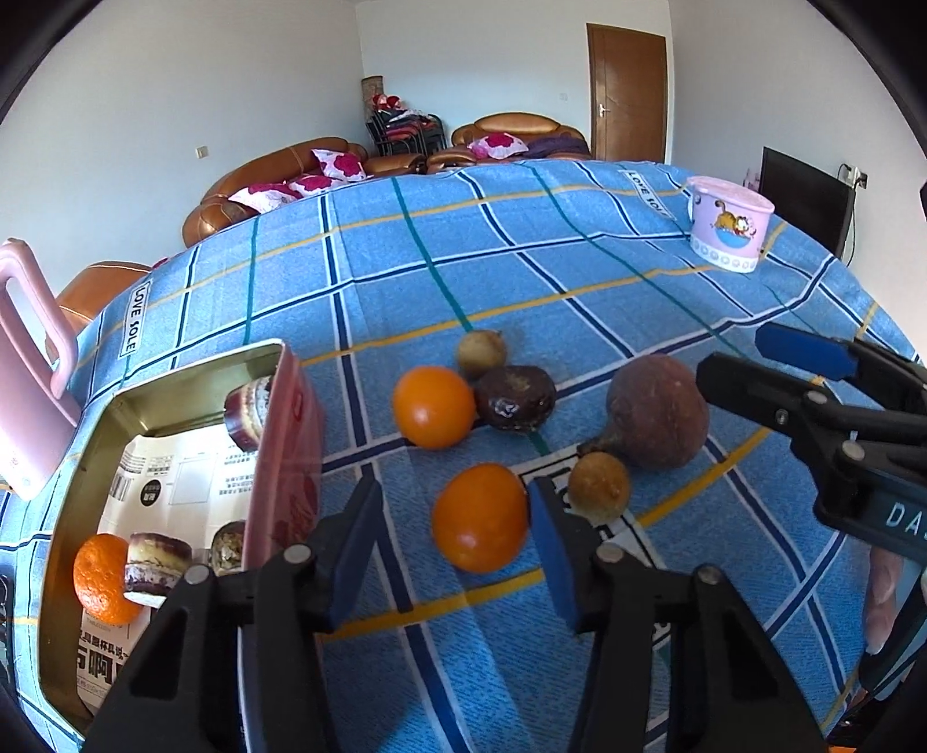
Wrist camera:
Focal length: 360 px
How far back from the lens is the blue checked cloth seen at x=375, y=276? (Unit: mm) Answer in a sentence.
The distance between the lens and the blue checked cloth seen at x=375, y=276 is 262 millimetres.
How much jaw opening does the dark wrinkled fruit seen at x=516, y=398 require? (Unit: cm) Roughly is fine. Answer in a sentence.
The breadth of the dark wrinkled fruit seen at x=516, y=398 is about 3 centimetres.
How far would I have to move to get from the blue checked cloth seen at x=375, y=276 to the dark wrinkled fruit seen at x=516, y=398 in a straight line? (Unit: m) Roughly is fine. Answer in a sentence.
As the crow flies, the blue checked cloth seen at x=375, y=276 to the dark wrinkled fruit seen at x=516, y=398 is 0.17 metres.
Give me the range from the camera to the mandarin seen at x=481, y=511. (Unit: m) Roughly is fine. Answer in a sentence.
In camera coordinates, the mandarin seen at x=481, y=511 has a depth of 0.10 metres.
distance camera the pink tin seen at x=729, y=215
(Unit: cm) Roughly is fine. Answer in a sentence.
The distance from the camera to the pink tin seen at x=729, y=215 is 23 centimetres.
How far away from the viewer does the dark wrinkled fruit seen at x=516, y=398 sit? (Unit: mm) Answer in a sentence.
The camera sees the dark wrinkled fruit seen at x=516, y=398 at a depth of 147 millimetres.
